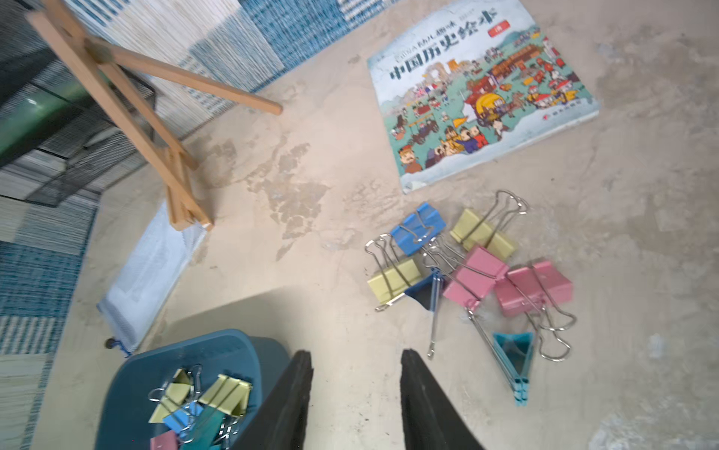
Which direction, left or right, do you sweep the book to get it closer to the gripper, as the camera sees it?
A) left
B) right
A
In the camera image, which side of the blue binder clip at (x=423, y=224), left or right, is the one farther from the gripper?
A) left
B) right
B
